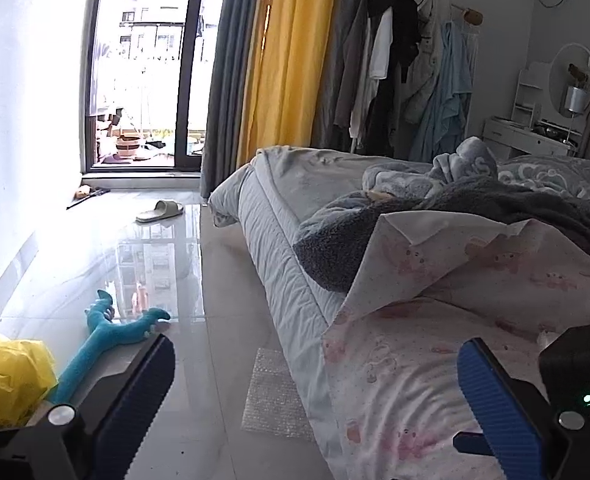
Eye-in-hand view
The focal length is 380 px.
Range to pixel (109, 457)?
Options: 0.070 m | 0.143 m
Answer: 0.070 m
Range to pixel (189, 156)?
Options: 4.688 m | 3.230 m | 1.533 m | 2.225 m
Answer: 2.225 m
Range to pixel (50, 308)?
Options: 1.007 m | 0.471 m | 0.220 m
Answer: 1.007 m
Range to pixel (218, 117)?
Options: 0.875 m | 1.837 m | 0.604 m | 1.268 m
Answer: 1.837 m
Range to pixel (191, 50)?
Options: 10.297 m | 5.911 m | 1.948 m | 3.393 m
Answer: 1.948 m
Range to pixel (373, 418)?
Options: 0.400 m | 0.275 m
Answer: 0.400 m
